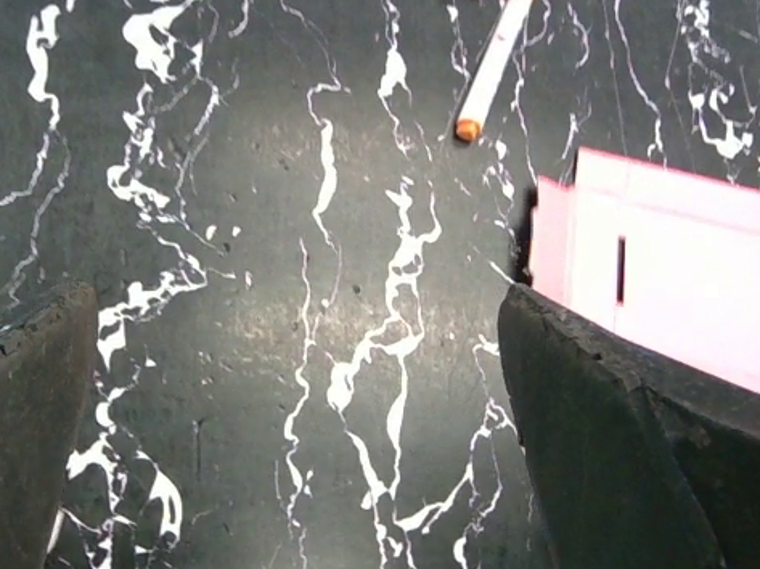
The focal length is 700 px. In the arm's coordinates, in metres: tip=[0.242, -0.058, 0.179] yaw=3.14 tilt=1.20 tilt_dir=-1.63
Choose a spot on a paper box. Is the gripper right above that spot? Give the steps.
Paper box: at (731, 288)
Spot straight below the gripper: (246, 373)
Error right in the image ≈ 0.246 m
Error up in the image ≈ 0.044 m
Image right, in the arm's axes = (cos(yaw), sin(yaw)) = (cos(3.14), sin(3.14)) = (-1.000, 0.002)
Image up, in the arm's axes = (-sin(yaw), cos(yaw)) = (-0.002, -1.000)
Move = error right × image right + error up × image up = 0.246 × (-1.000, 0.002) + 0.044 × (-0.002, -1.000) = (-0.246, -0.044) m
Target = tip + move = (0.242, -0.058) + (-0.246, -0.044) = (-0.004, -0.102) m
Length of the move = √((-0.246)² + (-0.044)²) = 0.250 m
Lined up (within 0.02 m)? 0.250 ≥ 0.02, so no
